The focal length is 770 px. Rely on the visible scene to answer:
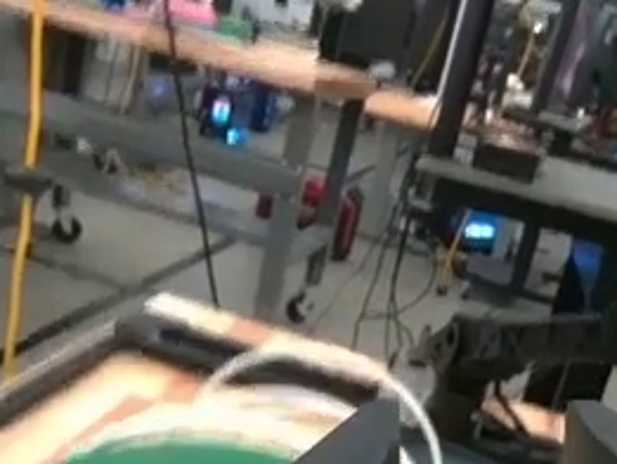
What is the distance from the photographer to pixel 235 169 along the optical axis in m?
2.691

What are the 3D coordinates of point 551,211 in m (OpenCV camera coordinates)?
(0.413, -0.035, 1.265)

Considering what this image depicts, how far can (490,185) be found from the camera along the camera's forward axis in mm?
1280

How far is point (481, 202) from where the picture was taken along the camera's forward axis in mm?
1286

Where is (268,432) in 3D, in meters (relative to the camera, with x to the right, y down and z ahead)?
(-0.014, 0.074, 0.283)

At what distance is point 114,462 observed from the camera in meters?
0.256

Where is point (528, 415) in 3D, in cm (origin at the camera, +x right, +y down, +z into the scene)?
(26.5, 22.1, 88.6)

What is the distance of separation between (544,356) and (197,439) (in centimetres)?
46.7

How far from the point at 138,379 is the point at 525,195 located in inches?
29.26

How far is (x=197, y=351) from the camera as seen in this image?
0.886 m

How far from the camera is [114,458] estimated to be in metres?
0.259

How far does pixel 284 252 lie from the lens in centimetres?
279.9

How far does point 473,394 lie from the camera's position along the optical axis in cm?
77.1

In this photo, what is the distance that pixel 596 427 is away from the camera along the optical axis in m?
0.089
